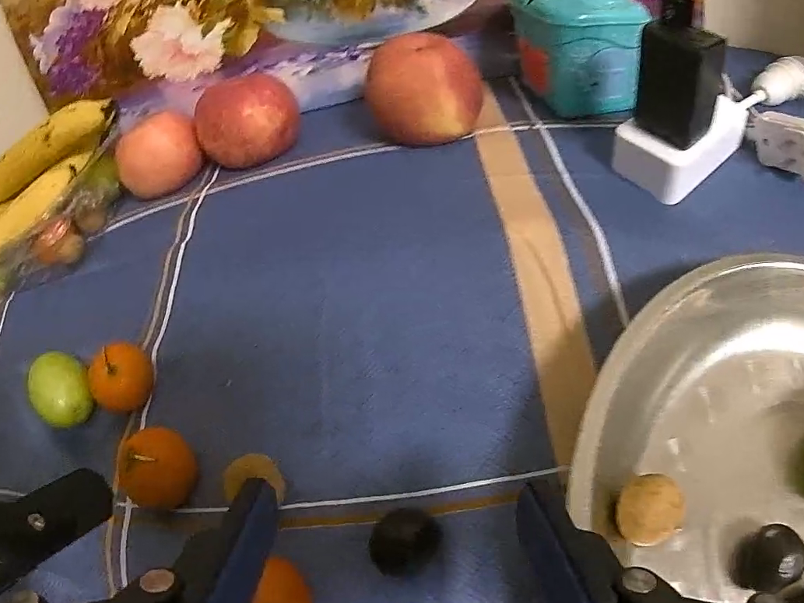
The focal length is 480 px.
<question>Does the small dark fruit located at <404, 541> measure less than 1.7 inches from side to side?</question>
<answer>Yes.</answer>
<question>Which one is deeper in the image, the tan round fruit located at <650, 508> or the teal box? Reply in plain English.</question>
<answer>That would be the teal box.</answer>
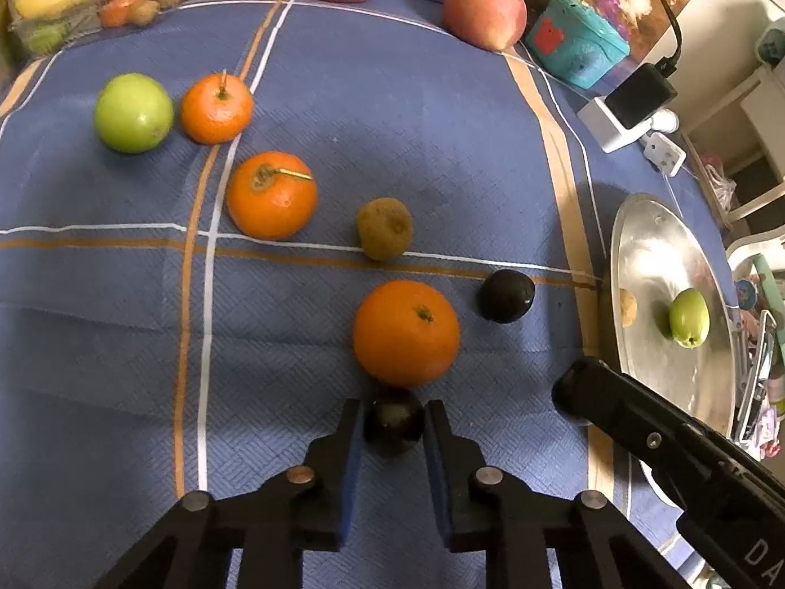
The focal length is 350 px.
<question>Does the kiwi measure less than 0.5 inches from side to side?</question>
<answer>No.</answer>
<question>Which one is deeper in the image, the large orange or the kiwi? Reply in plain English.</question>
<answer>That would be the kiwi.</answer>
